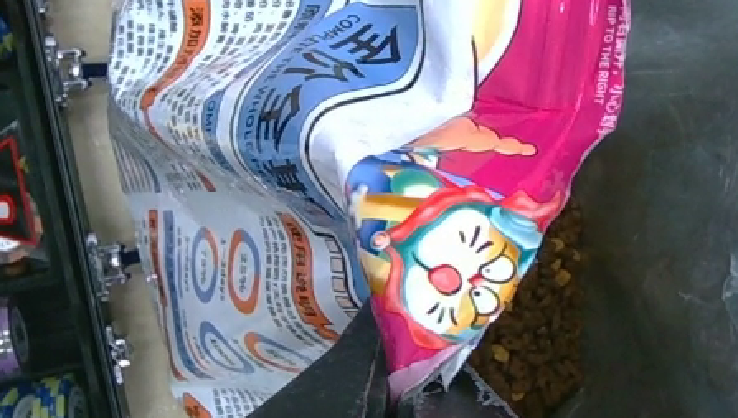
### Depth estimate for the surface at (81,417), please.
14.3 inches

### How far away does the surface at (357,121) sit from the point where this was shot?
4.8 inches

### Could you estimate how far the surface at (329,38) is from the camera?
5.4 inches

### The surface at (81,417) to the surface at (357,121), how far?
11.8 inches

